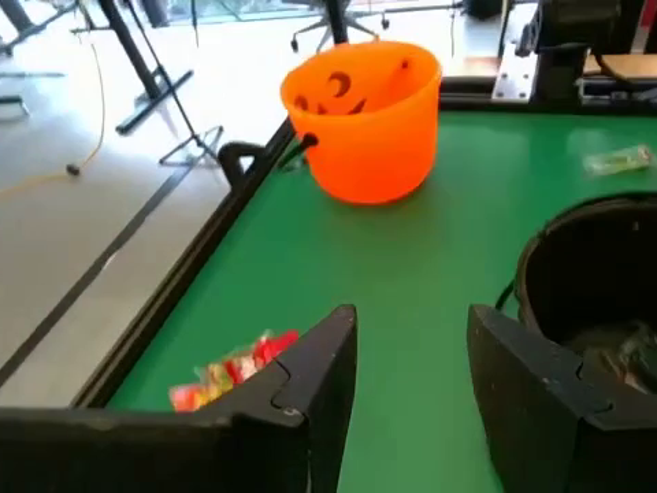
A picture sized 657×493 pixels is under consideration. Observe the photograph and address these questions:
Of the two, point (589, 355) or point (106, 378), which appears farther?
point (106, 378)

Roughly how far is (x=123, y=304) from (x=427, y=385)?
61.67 inches

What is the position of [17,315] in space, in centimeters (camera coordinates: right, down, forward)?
(-118.6, 26.5, 175.6)

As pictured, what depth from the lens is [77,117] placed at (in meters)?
2.863

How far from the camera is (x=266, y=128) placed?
92.55 inches

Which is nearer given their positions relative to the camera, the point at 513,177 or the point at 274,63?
the point at 513,177

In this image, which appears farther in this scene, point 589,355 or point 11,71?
point 11,71

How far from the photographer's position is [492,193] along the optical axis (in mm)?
492

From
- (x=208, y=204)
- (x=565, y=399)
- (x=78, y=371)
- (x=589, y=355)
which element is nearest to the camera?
(x=565, y=399)

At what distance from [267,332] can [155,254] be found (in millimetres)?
1552

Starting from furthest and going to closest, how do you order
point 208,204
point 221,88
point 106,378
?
point 221,88 → point 208,204 → point 106,378

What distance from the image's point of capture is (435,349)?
0.375 meters

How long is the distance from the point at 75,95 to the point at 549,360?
3.640 metres

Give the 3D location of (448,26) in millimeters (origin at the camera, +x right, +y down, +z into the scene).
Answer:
(766, -1399, 2778)

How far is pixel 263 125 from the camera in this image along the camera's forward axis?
237.8cm

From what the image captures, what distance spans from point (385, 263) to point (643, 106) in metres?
0.393

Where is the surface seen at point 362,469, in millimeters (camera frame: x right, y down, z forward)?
(25, 164, 323)

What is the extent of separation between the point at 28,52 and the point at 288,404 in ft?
15.626

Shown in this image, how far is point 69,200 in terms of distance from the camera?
2.238 m

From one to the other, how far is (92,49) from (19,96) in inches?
27.03

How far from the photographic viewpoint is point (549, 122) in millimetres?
562

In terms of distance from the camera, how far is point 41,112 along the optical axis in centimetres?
300.9

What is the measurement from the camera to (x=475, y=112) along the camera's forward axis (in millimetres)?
609
